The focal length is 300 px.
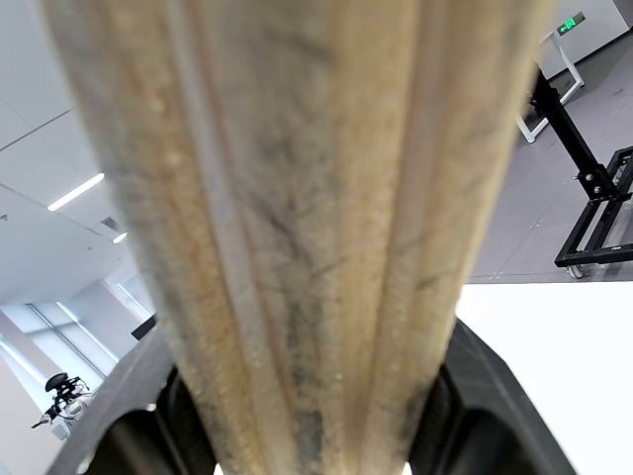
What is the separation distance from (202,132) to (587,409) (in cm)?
38.8

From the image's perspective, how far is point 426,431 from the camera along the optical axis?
6.1 centimetres

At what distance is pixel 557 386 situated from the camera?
0.309 metres

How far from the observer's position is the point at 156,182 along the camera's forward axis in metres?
0.042

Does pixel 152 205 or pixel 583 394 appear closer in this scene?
pixel 152 205

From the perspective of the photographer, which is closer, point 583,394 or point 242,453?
point 242,453

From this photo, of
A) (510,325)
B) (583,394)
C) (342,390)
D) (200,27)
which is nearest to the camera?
(200,27)

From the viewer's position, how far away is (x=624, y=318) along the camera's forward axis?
31.1 cm

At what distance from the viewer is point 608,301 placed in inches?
13.34

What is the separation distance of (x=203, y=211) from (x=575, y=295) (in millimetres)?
483

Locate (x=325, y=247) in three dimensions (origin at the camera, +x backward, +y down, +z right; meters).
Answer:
(-0.046, -0.001, 0.002)

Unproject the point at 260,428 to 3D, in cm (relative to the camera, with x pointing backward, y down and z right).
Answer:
(-6.3, 3.6, -1.1)

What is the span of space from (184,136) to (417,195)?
3.4 centimetres

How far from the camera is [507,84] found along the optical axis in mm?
39

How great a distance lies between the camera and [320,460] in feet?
0.213

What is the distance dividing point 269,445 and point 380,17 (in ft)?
0.253

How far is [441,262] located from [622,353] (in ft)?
1.244

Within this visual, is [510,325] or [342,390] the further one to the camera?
[510,325]

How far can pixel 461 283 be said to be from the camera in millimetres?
52

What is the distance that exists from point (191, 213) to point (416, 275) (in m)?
0.037

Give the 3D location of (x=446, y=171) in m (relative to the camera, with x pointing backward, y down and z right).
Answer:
(-0.043, -0.012, 0.019)

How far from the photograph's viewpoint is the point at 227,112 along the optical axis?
0.128ft

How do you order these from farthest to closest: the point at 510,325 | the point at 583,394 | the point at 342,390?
the point at 510,325, the point at 583,394, the point at 342,390
